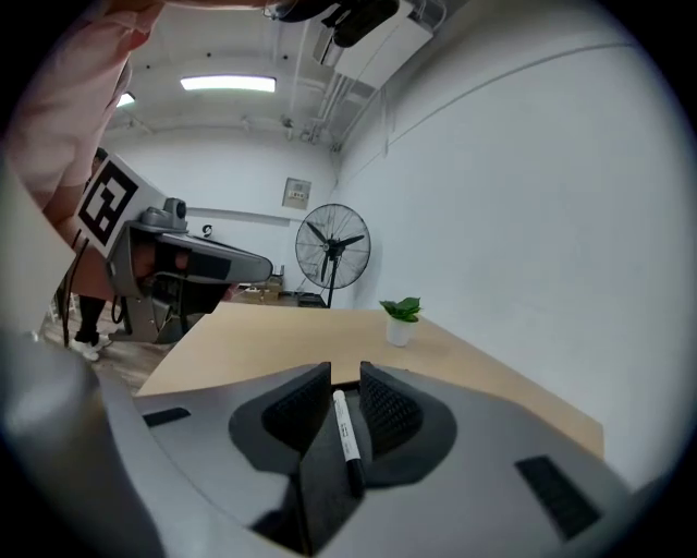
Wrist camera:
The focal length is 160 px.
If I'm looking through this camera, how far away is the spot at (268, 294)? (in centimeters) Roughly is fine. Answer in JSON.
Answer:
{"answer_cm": 257}
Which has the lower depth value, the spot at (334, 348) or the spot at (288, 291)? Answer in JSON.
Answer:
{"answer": "spot at (334, 348)"}
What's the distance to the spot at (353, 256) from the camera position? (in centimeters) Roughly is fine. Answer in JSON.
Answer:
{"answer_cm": 139}
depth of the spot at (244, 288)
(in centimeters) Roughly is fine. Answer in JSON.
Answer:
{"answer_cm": 274}
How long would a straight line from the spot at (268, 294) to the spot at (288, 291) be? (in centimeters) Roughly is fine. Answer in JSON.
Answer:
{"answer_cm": 46}
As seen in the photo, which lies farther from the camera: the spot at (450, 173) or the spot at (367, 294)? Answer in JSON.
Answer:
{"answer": "spot at (367, 294)"}
